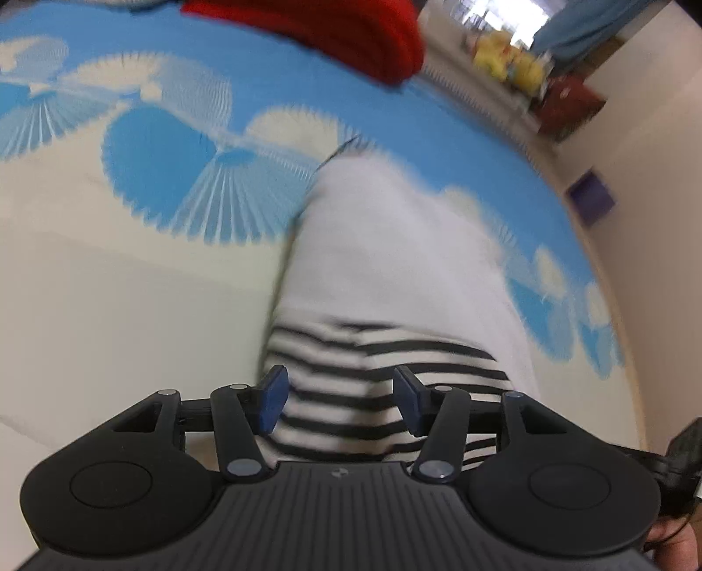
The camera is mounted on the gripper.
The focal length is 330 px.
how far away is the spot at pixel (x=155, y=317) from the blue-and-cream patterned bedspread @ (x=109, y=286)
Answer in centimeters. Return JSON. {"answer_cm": 4.6}
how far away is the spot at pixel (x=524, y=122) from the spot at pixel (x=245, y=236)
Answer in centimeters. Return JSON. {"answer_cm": 146.2}
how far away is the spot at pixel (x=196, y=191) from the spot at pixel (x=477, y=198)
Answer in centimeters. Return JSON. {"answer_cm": 52.6}
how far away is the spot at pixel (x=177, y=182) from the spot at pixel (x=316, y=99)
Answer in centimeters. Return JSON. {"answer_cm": 32.4}
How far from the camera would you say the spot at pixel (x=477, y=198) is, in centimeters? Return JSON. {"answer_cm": 59.7}
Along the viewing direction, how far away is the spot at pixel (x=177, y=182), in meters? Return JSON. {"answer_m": 0.272}
